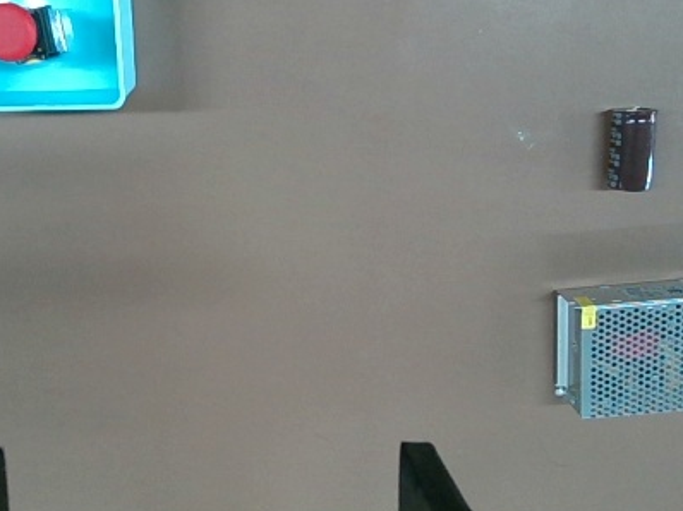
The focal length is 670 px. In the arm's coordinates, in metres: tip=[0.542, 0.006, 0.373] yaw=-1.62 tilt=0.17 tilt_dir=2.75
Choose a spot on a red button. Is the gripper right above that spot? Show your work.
Red button: at (9, 31)
Spot straight below the gripper: (263, 169)
Gap right in the picture ~ -0.164 m
Gap up in the picture ~ 0.109 m
Picture right, in the arm's axes = (cos(yaw), sin(yaw)) = (cos(-1.62), sin(-1.62)) = (-0.049, -0.999)
Picture up, in the arm's axes = (-sin(yaw), cos(yaw)) = (0.999, -0.049)
Move = gap right * picture right + gap up * picture up = -0.164 * (-0.049, -0.999) + 0.109 * (0.999, -0.049) = (0.117, 0.158) m
New position = tip + move = (0.542, 0.006) + (0.117, 0.158) = (0.659, 0.164) m
Distance to move = sqrt(0.117**2 + 0.158**2) = 0.197 m
Lined up (within 0.02 m)? 0.197 >= 0.02, so no
